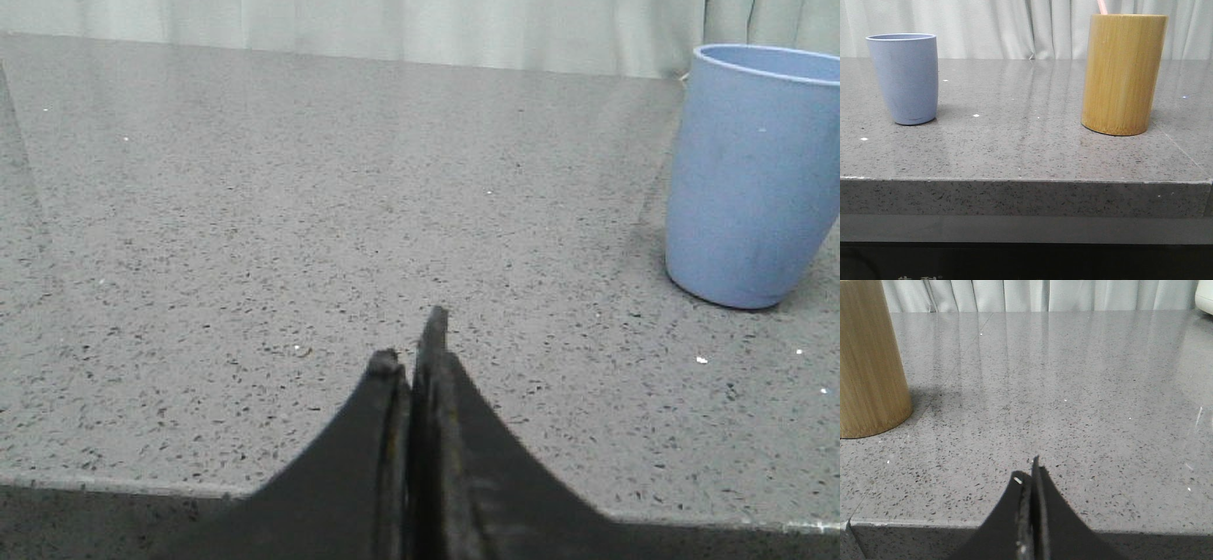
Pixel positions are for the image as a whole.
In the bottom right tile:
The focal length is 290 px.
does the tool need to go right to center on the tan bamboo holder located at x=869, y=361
No.
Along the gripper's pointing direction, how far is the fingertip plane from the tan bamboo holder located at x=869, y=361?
About 13.7 centimeters.
